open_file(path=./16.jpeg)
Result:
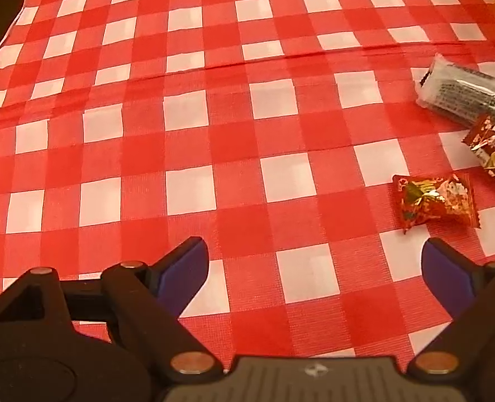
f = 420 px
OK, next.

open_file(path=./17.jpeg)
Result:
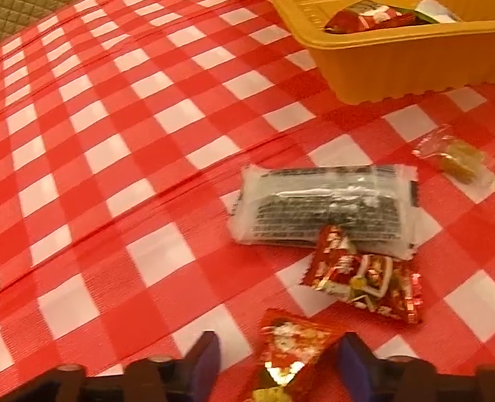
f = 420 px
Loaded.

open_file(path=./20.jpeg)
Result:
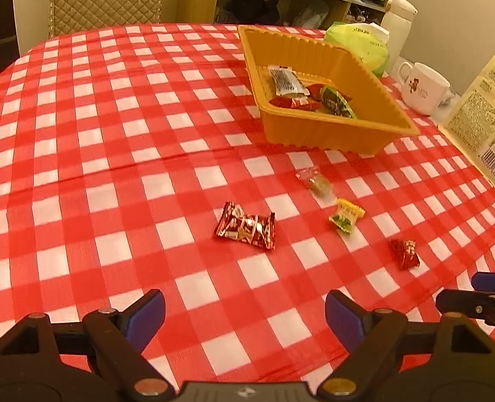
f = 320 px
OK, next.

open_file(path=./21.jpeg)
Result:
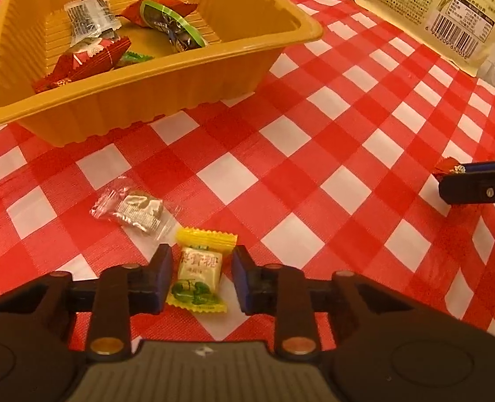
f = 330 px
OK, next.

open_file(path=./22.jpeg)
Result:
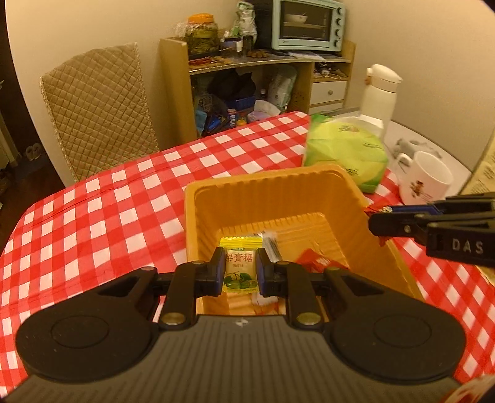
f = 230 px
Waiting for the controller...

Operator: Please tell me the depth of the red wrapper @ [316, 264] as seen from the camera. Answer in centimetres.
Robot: About 23.7 cm.
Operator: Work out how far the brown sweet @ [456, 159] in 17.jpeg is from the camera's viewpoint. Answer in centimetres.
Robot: About 20.8 cm.
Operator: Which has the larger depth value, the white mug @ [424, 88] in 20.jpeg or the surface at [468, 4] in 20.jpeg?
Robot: The surface at [468, 4] in 20.jpeg.
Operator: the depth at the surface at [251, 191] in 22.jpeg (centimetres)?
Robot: About 28.9 cm.
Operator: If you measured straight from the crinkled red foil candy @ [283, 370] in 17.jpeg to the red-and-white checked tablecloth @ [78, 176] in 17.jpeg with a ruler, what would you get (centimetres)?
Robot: About 18.9 cm.
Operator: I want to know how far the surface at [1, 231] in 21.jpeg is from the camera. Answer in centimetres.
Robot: About 15.8 cm.
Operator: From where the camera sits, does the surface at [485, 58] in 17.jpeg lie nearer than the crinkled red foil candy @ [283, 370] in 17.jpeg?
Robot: Nope.
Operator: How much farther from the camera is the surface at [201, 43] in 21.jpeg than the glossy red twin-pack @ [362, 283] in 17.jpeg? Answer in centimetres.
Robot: 6.0 cm.
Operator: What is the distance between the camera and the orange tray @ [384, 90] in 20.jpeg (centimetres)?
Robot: About 42.8 cm.
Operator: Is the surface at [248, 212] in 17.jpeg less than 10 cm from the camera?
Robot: Nope.
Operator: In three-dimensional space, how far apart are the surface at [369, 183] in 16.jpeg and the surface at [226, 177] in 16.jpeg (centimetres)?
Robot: About 8.1 cm.
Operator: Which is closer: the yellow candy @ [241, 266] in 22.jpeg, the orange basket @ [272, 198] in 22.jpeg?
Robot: The yellow candy.
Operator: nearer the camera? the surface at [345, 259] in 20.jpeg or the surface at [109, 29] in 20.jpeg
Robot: The surface at [345, 259] in 20.jpeg.
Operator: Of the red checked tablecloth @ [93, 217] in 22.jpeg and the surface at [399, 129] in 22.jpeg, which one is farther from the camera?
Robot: The surface at [399, 129] in 22.jpeg.
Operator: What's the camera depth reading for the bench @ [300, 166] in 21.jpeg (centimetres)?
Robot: About 21.5 cm.
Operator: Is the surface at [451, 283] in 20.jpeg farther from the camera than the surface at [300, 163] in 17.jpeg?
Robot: Yep.
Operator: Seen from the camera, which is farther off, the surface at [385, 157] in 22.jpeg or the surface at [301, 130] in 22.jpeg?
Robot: The surface at [301, 130] in 22.jpeg.
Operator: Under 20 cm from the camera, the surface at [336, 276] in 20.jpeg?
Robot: Nope.
